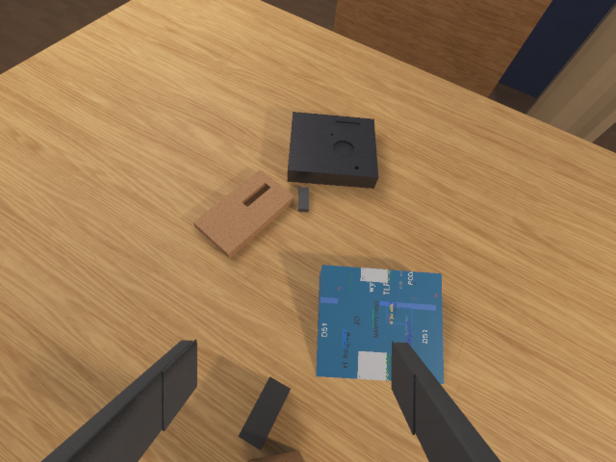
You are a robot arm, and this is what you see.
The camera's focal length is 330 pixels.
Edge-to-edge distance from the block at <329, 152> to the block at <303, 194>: 15 millimeters
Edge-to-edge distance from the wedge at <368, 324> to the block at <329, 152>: 157 millimeters
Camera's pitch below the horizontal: 61°
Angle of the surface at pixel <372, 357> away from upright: 74°
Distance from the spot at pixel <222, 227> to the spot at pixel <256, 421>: 251 millimeters
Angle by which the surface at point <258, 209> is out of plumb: 90°
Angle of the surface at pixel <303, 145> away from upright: 90°
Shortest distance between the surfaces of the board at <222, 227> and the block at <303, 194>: 6 millimeters
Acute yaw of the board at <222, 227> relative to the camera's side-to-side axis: 49°
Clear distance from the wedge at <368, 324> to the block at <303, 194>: 104 millimeters
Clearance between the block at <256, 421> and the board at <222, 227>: 169 millimeters
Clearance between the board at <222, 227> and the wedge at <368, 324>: 109 millimeters
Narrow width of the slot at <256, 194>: 13 millimeters
